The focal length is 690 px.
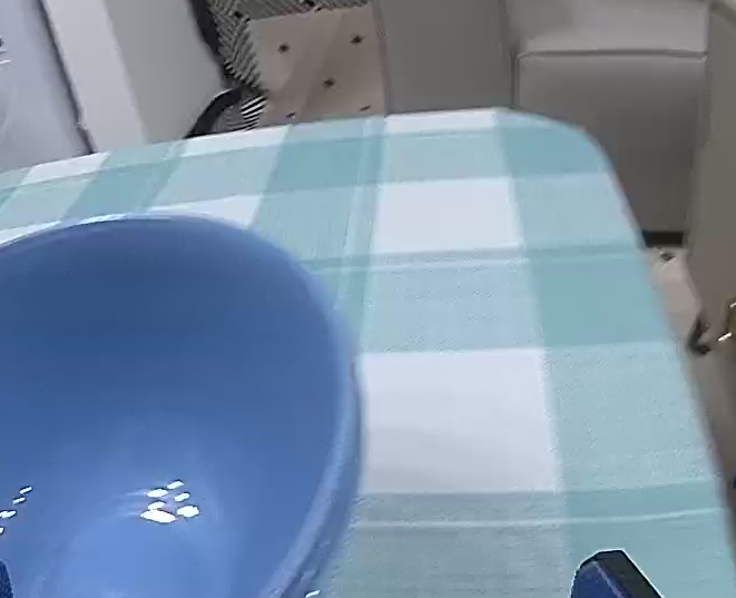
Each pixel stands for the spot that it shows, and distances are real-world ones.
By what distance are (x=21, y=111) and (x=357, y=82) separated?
849 millimetres

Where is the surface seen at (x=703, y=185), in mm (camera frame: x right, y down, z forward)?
(399, -141, 735)

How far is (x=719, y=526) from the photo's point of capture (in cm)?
20.2

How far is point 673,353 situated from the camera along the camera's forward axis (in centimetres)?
27.0

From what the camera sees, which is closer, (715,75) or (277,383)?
(277,383)

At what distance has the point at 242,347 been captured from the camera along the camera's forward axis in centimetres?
18.7

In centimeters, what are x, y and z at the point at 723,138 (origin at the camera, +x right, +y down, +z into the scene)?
(38.5, -17.9, 65.4)

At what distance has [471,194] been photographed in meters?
0.392

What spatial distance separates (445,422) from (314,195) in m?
0.202

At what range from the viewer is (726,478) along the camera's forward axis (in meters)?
0.707

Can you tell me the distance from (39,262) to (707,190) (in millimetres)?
733

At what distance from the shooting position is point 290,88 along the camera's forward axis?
1.757m

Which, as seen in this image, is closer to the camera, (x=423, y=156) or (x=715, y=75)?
(x=423, y=156)

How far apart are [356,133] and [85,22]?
964 millimetres

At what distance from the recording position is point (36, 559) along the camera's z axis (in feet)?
0.632

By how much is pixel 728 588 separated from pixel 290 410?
151mm

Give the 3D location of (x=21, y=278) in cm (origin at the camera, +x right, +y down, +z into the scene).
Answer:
(-11.0, -0.8, 19.9)

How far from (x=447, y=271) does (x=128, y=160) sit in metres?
0.300

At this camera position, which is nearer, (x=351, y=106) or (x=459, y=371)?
(x=459, y=371)

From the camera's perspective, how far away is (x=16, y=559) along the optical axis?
0.620 ft

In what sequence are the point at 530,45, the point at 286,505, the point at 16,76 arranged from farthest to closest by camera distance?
the point at 16,76, the point at 530,45, the point at 286,505

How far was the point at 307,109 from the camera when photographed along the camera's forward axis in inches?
68.32

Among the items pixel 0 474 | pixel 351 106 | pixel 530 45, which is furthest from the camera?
pixel 351 106
